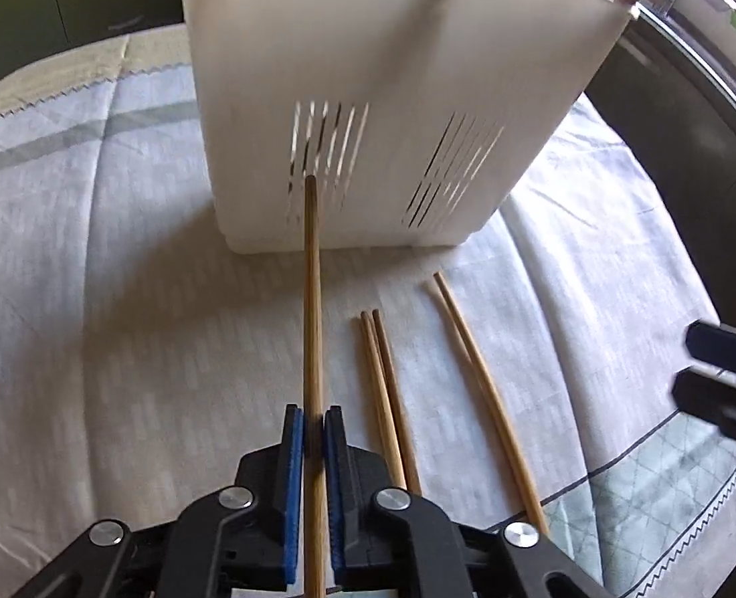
Euclidean distance the surface at x=207, y=562 to the white slotted utensil holder at x=382, y=81 = 0.130 metres
distance from camera to the white slotted utensil holder at x=382, y=81 = 0.114 metres
extra camera distance the surface at x=140, y=142 compared to the surface at x=378, y=193 = 0.048 metres
